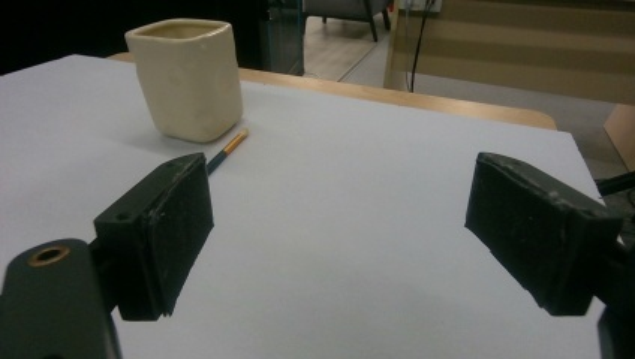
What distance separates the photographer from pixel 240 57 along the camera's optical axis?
1.618 meters

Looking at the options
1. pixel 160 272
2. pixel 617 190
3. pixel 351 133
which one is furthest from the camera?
pixel 617 190

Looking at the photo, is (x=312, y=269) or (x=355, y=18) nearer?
(x=312, y=269)

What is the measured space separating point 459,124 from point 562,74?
126.6cm

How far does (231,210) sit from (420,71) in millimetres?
1468

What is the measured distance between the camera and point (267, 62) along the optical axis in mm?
1693

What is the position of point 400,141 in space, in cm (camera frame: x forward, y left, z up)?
(35.6, -9.1, 4.1)

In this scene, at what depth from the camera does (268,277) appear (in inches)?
8.60

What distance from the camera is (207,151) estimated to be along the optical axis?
1.121 feet

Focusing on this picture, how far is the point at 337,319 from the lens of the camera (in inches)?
7.68

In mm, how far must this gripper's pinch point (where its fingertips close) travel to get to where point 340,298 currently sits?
117

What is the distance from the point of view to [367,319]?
19.5cm

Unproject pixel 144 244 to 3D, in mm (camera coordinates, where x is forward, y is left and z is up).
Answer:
(68, 36, -14)

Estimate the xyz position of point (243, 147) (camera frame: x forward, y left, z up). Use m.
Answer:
(0.348, 0.078, 0.034)

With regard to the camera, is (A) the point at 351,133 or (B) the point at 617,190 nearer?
(A) the point at 351,133

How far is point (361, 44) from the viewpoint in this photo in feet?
10.490

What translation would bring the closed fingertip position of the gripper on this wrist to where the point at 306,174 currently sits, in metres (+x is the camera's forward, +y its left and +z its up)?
(0.197, 0.019, 0.011)

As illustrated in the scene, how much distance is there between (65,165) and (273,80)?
336 millimetres

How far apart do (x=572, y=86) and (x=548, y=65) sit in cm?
12.8

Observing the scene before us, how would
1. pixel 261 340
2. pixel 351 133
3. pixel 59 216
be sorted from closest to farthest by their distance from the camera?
pixel 261 340 < pixel 59 216 < pixel 351 133

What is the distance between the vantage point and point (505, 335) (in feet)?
0.611

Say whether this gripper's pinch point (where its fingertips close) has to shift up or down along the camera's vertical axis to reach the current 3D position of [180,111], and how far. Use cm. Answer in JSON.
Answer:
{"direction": "up", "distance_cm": 7.5}

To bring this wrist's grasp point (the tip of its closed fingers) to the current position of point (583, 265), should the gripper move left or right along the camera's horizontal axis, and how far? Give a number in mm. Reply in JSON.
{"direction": "right", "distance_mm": 49}

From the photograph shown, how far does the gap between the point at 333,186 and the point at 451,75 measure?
1412mm

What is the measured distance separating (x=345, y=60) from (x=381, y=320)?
9.356 ft

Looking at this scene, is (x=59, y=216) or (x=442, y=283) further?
(x=59, y=216)

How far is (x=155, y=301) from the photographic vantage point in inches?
2.84
